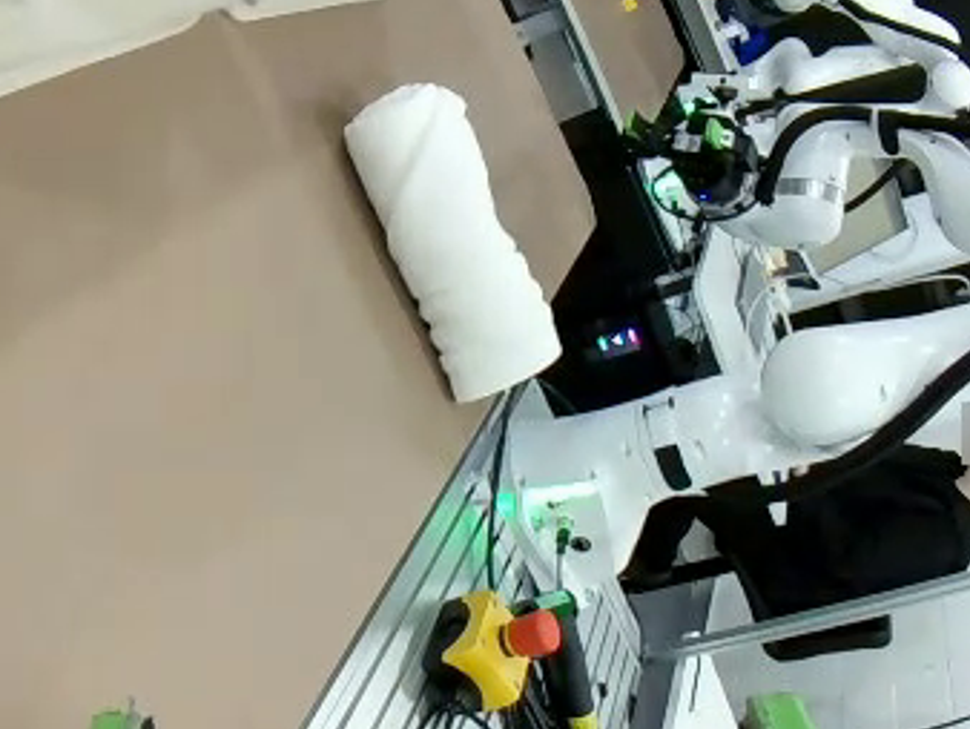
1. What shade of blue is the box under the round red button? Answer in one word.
Yellow
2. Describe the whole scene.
A rolled-up white towel or cloth lies on a brown work surface. To the right are white robot arms with black cables, and near the bottom a yellow and black box with a red button sits on a metal frame. A black item is draped over something at the lower right.
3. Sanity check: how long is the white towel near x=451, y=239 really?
Approximately 20.7 cm.
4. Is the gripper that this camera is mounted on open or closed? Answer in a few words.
Can't tell from this view.
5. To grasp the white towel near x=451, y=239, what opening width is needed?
The white towel near x=451, y=239: about 7.3 cm.
